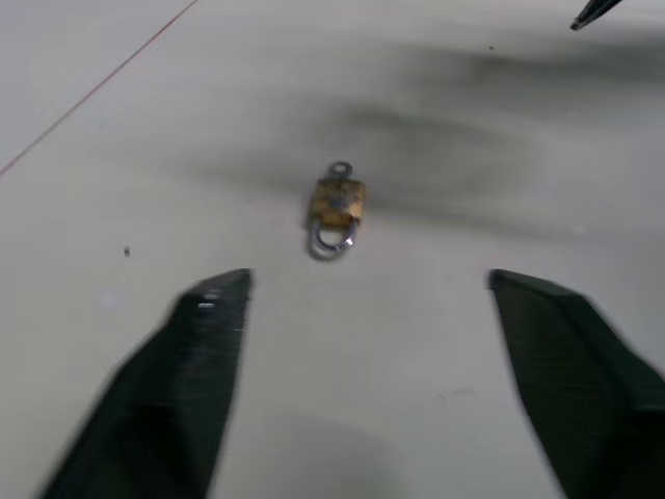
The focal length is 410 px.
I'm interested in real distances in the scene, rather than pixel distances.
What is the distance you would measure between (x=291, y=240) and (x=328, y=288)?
31mm

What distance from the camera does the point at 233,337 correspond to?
8.4 centimetres

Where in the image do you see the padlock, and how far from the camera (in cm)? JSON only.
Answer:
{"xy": [335, 203], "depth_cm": 18.7}

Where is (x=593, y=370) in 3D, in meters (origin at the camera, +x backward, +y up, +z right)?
(-0.063, -0.019, 0.041)

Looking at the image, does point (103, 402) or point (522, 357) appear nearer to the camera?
point (103, 402)

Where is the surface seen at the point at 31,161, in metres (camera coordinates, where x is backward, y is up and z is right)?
(-0.219, 0.048, -0.163)

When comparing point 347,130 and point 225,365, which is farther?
point 347,130

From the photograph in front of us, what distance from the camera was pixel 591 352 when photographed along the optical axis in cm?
6.4

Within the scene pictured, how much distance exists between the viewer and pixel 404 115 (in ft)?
0.784

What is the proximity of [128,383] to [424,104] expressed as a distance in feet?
0.757

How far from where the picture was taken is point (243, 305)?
0.310 feet

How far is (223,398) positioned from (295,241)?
11.2 cm

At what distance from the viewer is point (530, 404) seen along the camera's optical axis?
0.081 meters

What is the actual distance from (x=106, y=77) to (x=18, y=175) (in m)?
0.094

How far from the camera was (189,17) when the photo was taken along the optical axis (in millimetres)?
315

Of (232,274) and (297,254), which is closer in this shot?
(232,274)

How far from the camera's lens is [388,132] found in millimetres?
229

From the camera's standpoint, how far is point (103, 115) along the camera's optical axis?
0.794 feet
